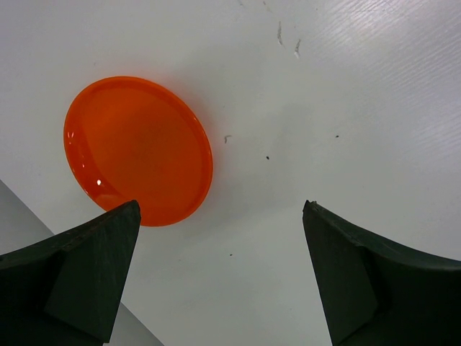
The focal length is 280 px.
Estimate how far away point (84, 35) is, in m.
0.247
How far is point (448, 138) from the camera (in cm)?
22.5
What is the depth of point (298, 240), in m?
0.290
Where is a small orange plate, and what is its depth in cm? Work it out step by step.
Location: (137, 144)
Endpoints: (65, 120), (211, 179)
Apparent size = √((211 - 65)² + (179 - 120)²) = 157 px
Physical size ≈ 14.8 cm
Distance from the camera = focal length × physical size / apparent size = 280 × 14.8 / 157 = 26.4 cm
